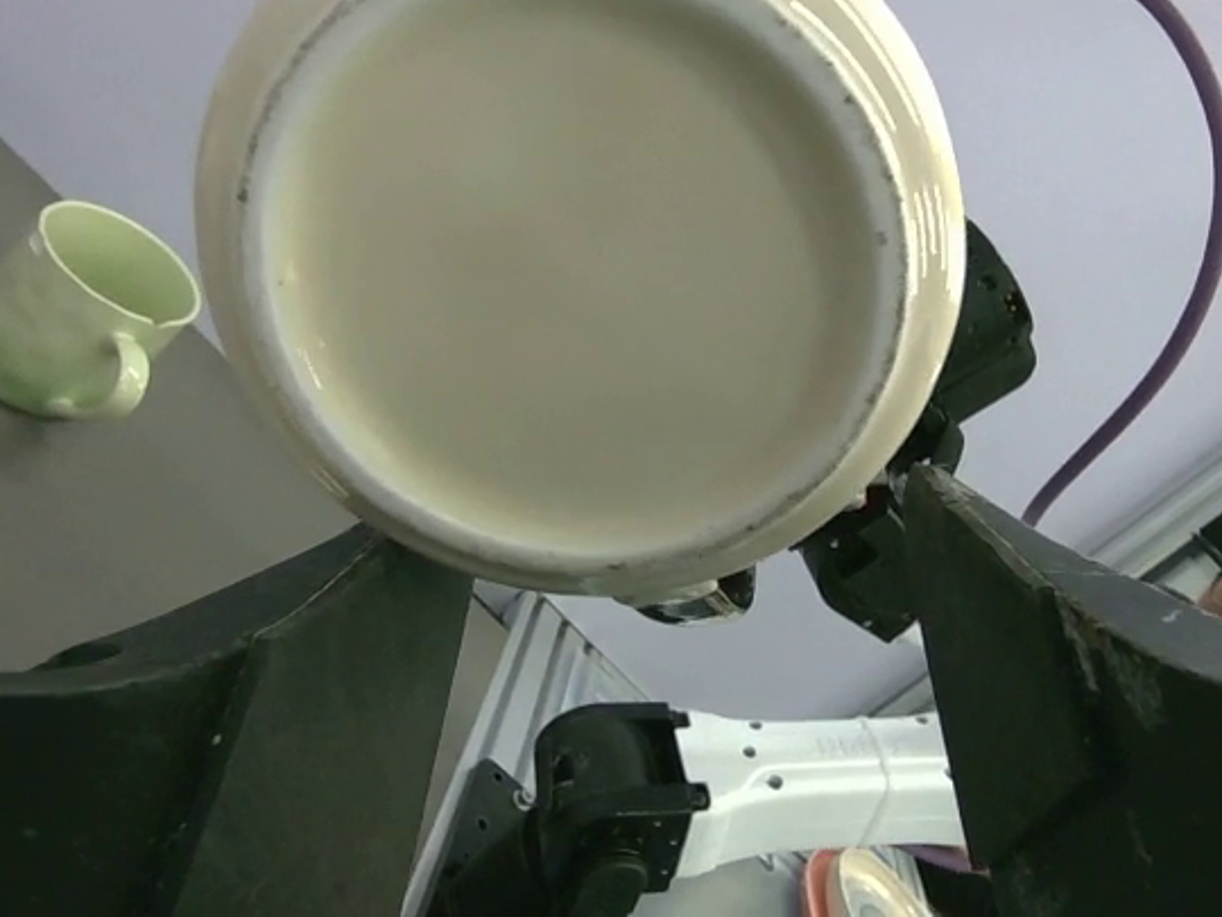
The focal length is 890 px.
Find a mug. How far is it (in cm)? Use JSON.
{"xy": [64, 327], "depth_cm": 43.9}
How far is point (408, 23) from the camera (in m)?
0.09
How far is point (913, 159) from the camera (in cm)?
8.9
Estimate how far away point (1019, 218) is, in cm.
68.6
